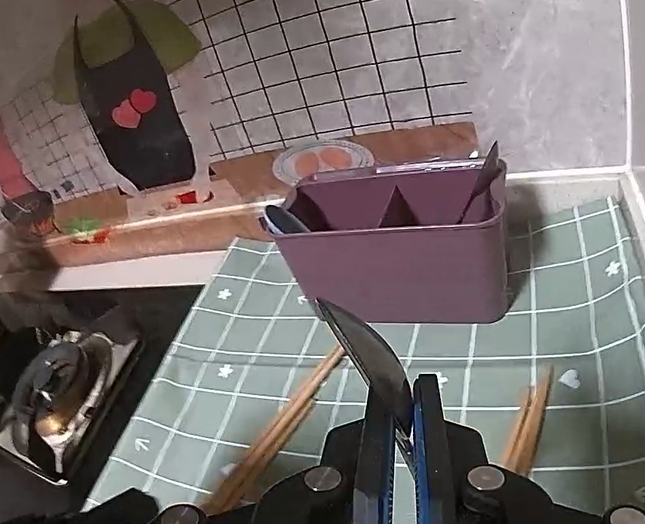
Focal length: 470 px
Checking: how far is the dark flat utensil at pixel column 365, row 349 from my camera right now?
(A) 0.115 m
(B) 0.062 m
(A) 0.115 m
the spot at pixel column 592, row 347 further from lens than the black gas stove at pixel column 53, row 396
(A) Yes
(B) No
(B) No
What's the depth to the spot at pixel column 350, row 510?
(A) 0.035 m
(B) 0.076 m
(B) 0.076 m
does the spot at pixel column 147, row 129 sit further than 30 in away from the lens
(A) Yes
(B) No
(B) No
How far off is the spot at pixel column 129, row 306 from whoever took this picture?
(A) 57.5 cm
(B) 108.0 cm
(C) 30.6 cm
(A) 57.5 cm
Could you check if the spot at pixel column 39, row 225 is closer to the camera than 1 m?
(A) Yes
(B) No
(A) Yes
